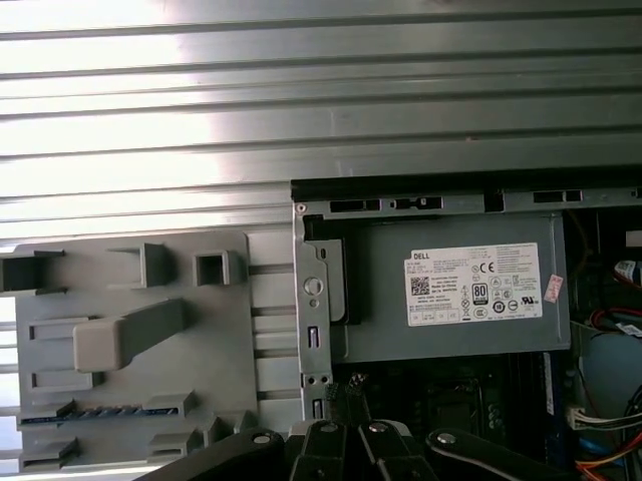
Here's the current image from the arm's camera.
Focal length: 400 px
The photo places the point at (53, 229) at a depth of thirty-eight centimetres.
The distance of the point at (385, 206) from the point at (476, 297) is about seven centimetres.
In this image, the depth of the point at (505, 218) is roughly twenty-two centimetres.
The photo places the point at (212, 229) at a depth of thirty-eight centimetres.
